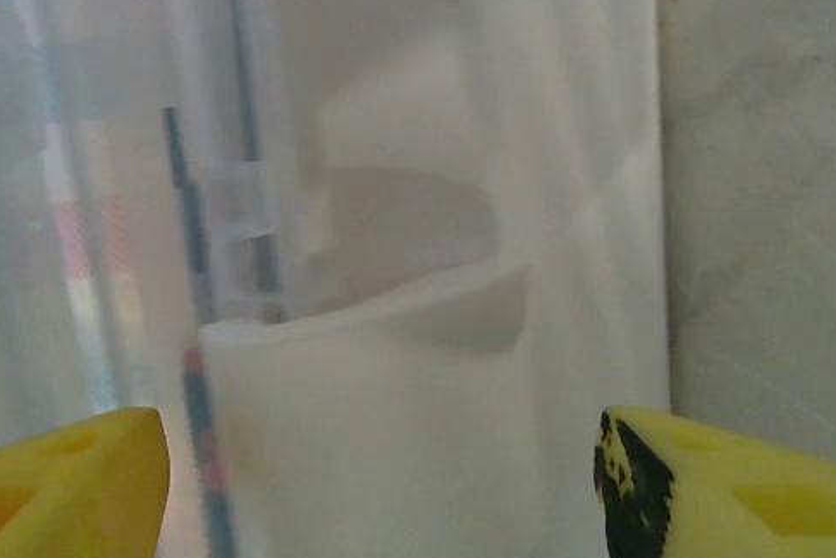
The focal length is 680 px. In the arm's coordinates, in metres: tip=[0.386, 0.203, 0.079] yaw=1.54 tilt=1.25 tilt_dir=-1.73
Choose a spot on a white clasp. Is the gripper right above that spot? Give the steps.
White clasp: at (377, 410)
Going straight down, the gripper lands at: (379, 441)
Offset right in the picture ~ -0.004 m
Offset up in the picture ~ 0.002 m
Picture right, in the arm's axes = (cos(yaw), sin(yaw)) = (cos(1.54), sin(1.54)) = (0.031, 1.000)
Picture up, in the arm's axes = (-sin(yaw), cos(yaw)) = (-1.000, 0.031)
Move = offset right * picture right + offset up * picture up = -0.004 * (0.031, 1.000) + 0.002 * (-1.000, 0.031) = (-0.002, -0.004) m
Goal = tip + move = (0.386, 0.203) + (-0.002, -0.004) = (0.384, 0.199) m
Length of the move = sqrt((-0.002)**2 + (-0.004)**2) = 0.004 m
Lined up (within 0.02 m)? 0.004 < 0.02, so yes
